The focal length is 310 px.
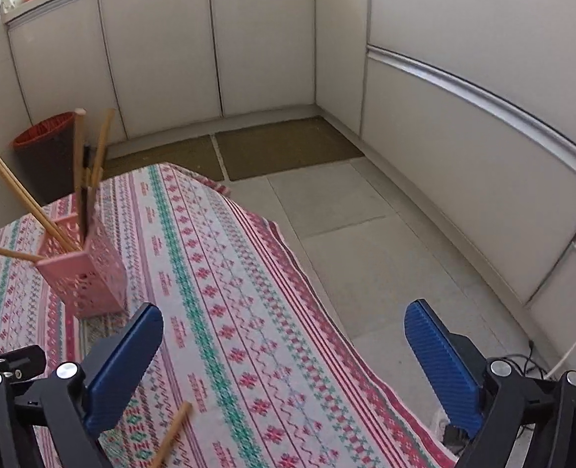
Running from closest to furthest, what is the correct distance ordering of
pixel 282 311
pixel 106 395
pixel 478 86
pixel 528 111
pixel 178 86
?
1. pixel 106 395
2. pixel 282 311
3. pixel 528 111
4. pixel 478 86
5. pixel 178 86

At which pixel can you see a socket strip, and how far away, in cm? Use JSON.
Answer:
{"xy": [440, 427], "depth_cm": 38.6}

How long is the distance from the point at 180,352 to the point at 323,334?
0.145 metres

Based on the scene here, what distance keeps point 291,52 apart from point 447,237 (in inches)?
35.15

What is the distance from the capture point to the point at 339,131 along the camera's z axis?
46.85 inches

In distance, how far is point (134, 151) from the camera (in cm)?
112.9

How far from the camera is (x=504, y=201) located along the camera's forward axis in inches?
19.24

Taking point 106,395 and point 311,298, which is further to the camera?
point 311,298

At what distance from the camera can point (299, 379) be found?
256 mm

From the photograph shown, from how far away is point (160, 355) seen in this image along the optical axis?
0.896 feet

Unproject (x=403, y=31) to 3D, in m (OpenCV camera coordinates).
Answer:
(0.288, -0.497, 0.597)

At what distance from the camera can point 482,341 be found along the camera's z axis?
52.3 centimetres

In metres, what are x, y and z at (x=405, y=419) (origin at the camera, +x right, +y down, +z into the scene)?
(0.110, 0.175, 0.235)

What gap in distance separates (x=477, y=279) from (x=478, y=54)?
513mm

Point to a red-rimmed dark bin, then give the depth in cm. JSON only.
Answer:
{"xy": [47, 152], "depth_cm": 72.2}

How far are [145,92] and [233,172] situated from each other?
0.480 m

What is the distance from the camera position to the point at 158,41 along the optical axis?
0.863 m

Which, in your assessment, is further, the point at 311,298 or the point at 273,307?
the point at 311,298

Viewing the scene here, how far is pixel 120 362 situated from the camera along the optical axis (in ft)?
0.247
